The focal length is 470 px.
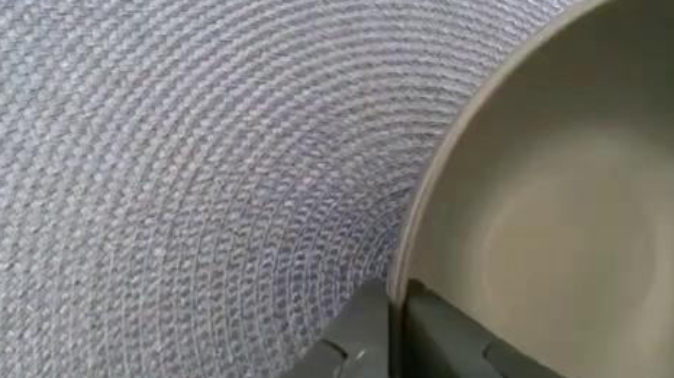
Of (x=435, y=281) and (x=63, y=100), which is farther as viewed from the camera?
(x=63, y=100)

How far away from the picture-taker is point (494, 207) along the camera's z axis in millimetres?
139

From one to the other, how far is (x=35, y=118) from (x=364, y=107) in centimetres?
11.4

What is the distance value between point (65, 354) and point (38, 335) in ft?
0.033

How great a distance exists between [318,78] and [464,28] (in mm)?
68

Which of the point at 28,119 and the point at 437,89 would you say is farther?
the point at 437,89

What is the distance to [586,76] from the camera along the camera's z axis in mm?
122

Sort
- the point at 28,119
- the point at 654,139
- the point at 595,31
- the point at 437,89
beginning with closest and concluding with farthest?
1. the point at 595,31
2. the point at 654,139
3. the point at 28,119
4. the point at 437,89

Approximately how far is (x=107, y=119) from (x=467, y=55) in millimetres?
140

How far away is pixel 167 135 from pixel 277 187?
0.042 m

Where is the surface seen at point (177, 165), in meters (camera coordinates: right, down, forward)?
(-0.055, -0.008, 0.163)

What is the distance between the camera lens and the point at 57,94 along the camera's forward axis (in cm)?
16.2

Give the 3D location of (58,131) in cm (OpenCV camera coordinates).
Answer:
(-9.3, -1.9, 15.9)

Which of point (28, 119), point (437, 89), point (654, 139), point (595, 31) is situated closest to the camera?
point (595, 31)

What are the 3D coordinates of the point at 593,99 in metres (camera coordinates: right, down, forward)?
(0.070, -0.024, 0.128)

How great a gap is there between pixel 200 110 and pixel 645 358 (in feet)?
0.550

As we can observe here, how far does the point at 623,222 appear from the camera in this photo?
143mm

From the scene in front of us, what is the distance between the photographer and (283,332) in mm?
154

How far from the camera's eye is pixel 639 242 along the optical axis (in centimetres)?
14.3

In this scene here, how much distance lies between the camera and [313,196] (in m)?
0.169

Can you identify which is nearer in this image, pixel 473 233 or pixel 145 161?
pixel 473 233

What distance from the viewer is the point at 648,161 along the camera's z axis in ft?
0.458

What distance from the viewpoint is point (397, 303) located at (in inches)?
3.62
